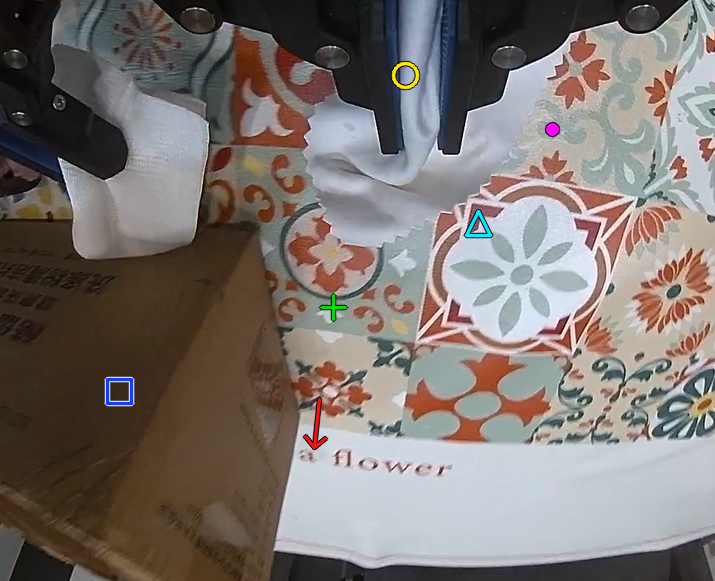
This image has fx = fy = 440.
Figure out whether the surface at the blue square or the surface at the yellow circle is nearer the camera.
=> The surface at the yellow circle.
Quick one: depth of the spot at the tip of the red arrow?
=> 31.3 cm.
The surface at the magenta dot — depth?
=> 15.6 cm.
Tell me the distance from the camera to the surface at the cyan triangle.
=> 18.7 cm.
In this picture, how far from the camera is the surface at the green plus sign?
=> 22.8 cm.
